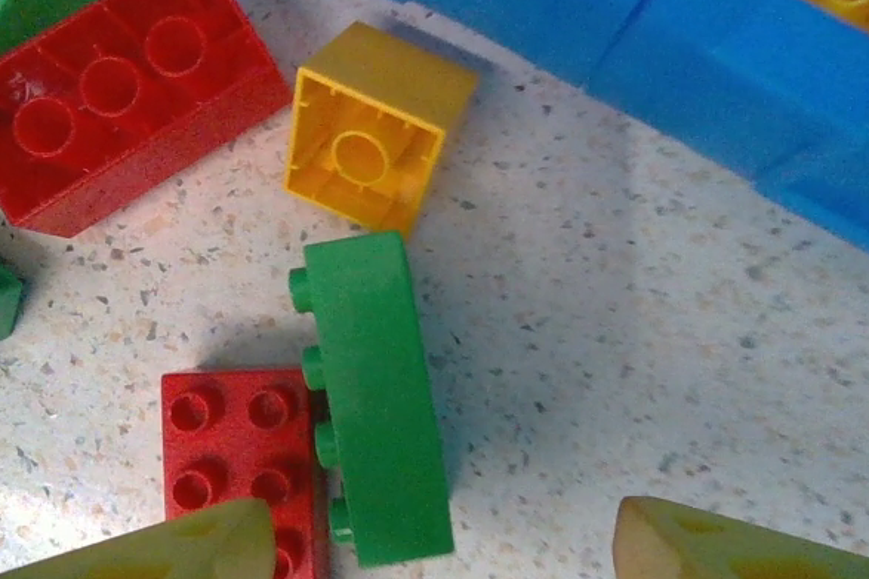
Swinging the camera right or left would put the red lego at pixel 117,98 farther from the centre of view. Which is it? Right
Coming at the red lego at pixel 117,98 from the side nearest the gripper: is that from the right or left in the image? Right
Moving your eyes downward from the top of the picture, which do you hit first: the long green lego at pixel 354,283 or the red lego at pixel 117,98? The red lego
